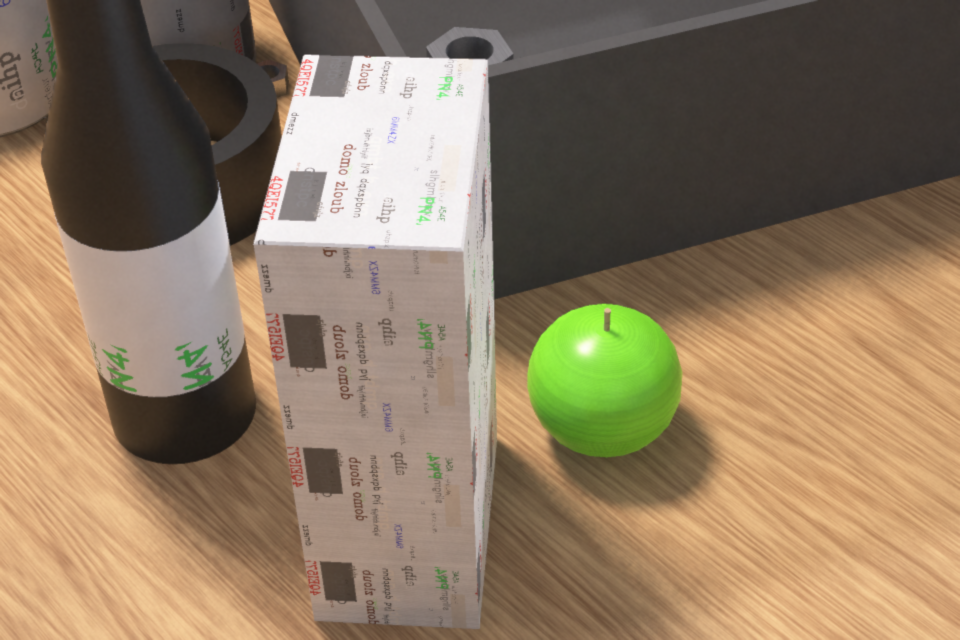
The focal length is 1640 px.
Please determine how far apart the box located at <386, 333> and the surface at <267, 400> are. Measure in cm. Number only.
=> 20.1
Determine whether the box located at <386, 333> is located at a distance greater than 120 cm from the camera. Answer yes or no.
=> no
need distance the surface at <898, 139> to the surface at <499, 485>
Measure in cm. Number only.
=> 25.5
